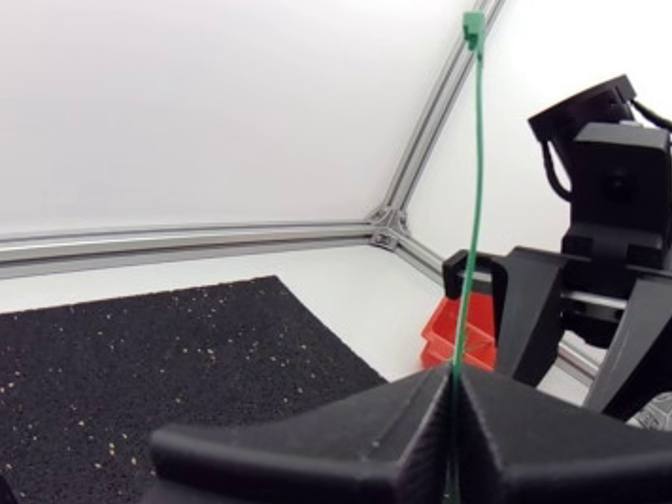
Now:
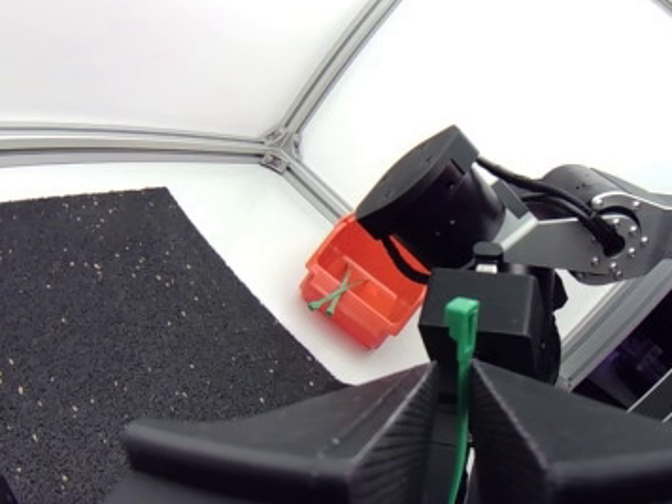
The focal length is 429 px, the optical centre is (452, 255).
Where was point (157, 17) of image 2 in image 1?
[238, 119]
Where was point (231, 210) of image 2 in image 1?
[344, 291]
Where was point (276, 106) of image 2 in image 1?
[377, 186]
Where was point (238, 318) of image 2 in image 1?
[356, 390]
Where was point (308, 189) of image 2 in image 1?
[421, 262]
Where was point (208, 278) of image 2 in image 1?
[324, 356]
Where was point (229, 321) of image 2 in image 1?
[346, 394]
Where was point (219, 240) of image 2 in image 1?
[334, 320]
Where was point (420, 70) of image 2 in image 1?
[506, 128]
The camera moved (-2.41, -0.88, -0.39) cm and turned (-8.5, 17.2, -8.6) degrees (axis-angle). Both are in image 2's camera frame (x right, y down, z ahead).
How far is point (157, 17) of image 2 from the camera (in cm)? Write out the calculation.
In image 1: (238, 119)
Lens distortion: too large to triangulate
Depth ≈ 39.6 cm
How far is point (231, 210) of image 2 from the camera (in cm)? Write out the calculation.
In image 1: (344, 291)
Lens distortion: too large to triangulate
Depth ≈ 59.1 cm
